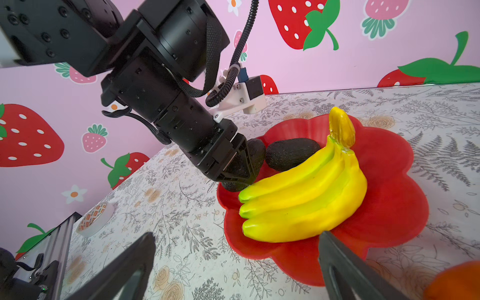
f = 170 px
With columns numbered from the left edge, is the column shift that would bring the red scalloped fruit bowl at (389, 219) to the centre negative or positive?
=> negative
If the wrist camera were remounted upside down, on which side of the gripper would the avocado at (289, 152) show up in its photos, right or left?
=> left
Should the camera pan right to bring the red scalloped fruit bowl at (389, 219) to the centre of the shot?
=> yes
